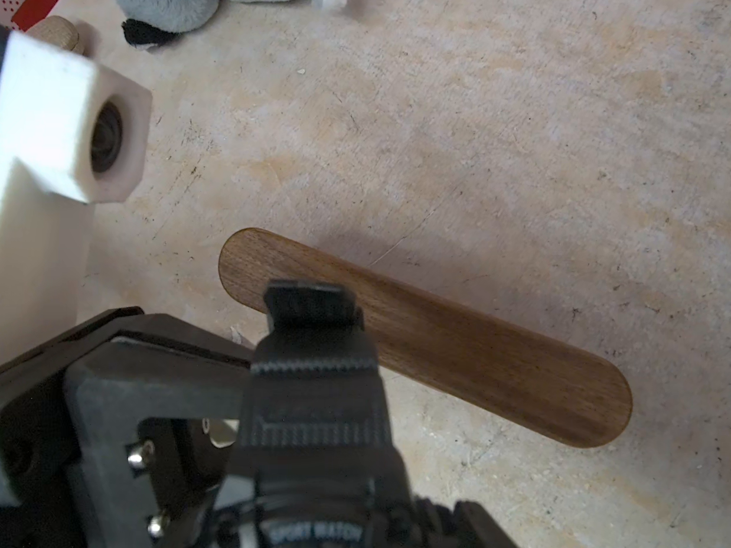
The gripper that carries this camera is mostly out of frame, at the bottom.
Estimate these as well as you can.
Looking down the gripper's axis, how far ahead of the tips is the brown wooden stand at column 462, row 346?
13 cm.

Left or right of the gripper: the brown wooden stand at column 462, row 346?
Right.

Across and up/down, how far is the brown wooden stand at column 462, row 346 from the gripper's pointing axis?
Right by 8 cm and down by 3 cm.

